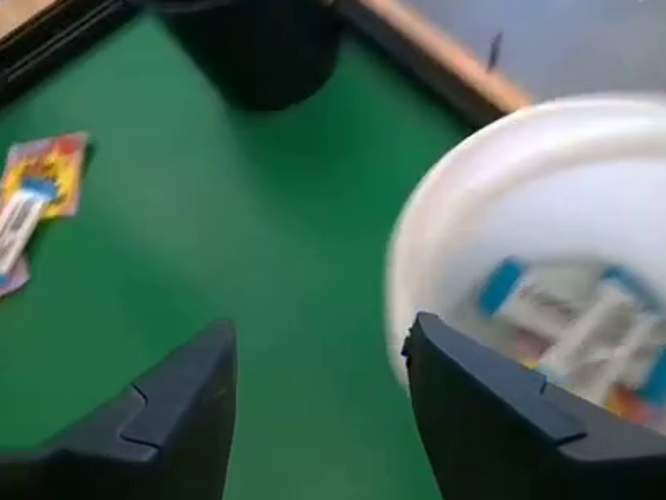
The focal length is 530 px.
**Can you tell how far the point at (313, 127) is from the camera?
1. 393 millimetres
2. 586 millimetres**
1

**The point at (458, 271) vs the point at (518, 391): is the first one nearer the camera?
1. Yes
2. No**
2

**Find the depth of the point at (588, 168).
1. 242 millimetres
2. 352 millimetres**
1

